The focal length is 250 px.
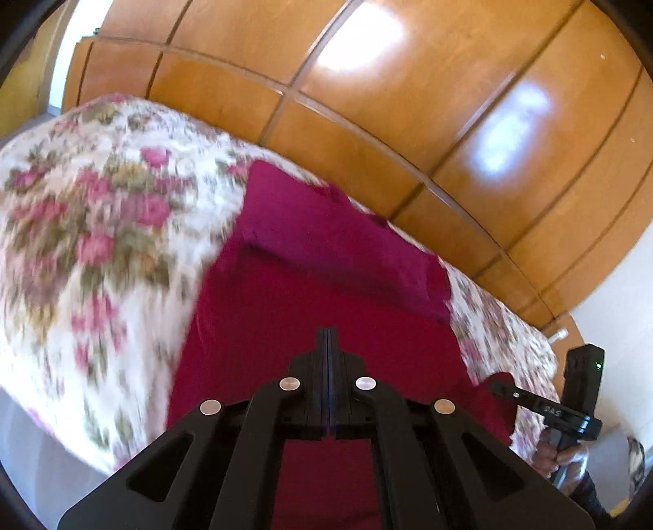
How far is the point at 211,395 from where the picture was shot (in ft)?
0.514

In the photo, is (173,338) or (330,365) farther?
(173,338)

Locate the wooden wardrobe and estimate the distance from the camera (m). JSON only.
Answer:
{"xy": [408, 102], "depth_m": 0.461}

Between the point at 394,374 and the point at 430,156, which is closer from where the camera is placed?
the point at 394,374

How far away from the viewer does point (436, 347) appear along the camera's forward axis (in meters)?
0.348

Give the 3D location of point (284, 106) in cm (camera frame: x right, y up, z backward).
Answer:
(-9.7, 38.4, -48.7)

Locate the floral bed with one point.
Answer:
(82, 228)

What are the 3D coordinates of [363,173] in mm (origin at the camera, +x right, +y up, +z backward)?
(93, 250, -595)

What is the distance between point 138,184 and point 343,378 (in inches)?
12.94

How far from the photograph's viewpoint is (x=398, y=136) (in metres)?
0.524

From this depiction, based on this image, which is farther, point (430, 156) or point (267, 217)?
point (430, 156)

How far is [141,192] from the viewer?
0.781ft

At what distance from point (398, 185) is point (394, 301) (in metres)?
0.374

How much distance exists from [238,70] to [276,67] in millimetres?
91

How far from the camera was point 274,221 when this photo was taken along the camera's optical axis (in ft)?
1.011

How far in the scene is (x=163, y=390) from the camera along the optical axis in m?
0.138

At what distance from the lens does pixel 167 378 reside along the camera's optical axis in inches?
5.71

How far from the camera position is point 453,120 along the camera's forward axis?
47.3 centimetres

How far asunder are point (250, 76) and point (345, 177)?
1.157ft

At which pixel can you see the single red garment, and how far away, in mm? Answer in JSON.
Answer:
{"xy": [309, 285], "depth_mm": 293}
